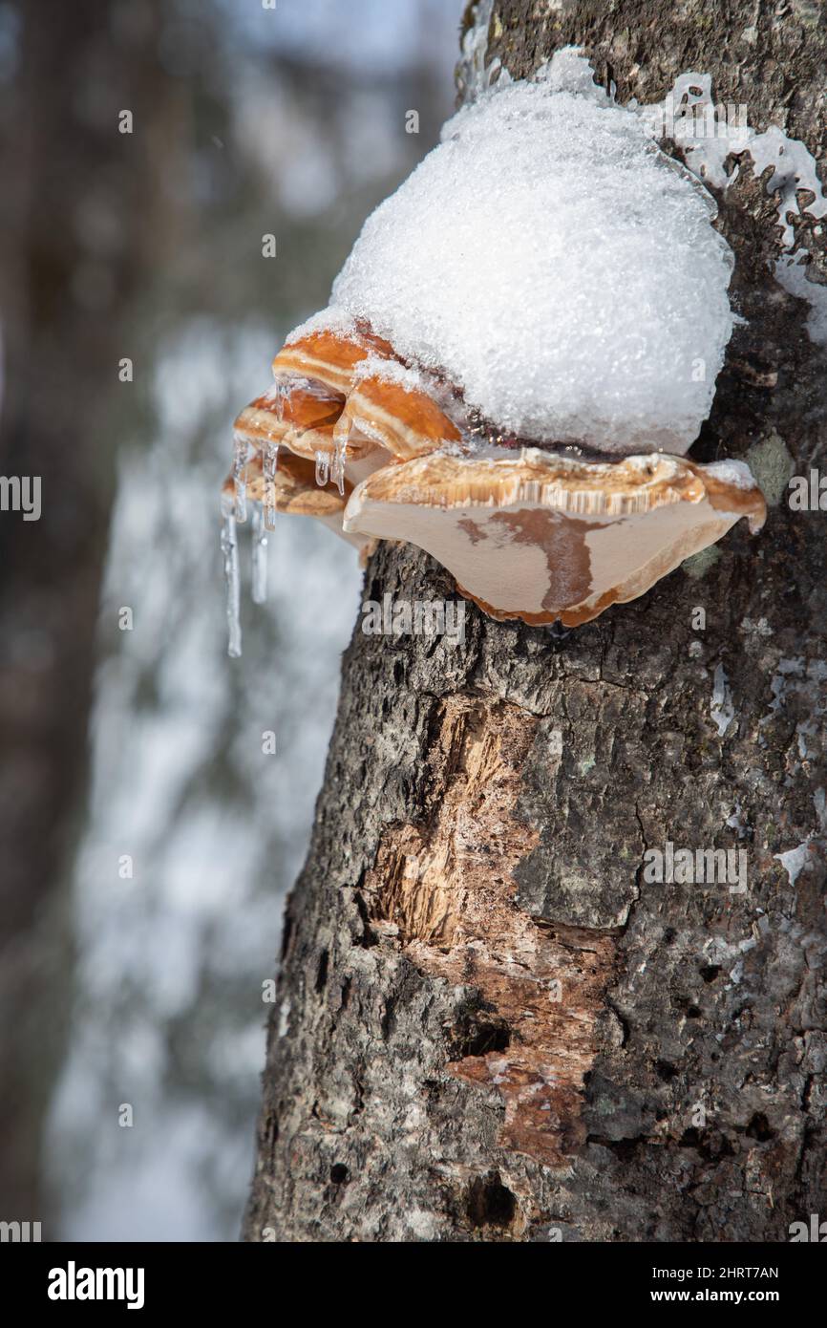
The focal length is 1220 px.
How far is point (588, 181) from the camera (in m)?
0.477
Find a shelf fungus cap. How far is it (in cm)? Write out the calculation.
Location: (555, 524)
Edge pixels: (344, 524), (762, 524)
Apparent size = 762 - 344 = 418 px
Physical size ≈ 15.0 cm
Distance = focal length · physical size / apparent size = 1220 · 15.0 / 418 = 43.8 cm
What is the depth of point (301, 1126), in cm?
56.6
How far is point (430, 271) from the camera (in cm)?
49.0
